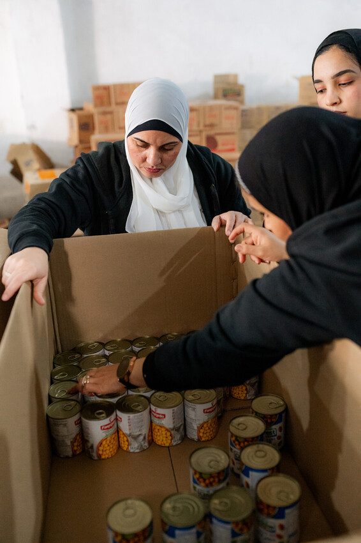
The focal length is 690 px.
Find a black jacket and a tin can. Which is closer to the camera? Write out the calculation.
Black jacket: pixel (111, 197), depth ≈ 176.9 cm
Tin can: pixel (278, 509), depth ≈ 111.3 cm
Depths: 111.3 < 176.9
Closer to the camera: tin can
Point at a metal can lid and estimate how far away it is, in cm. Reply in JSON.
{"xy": [129, 516], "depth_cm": 108.8}
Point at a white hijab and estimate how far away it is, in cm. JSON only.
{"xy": [177, 179], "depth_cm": 183.9}
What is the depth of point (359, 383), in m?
1.089
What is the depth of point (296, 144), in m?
1.108
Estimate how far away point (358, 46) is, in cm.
161.5
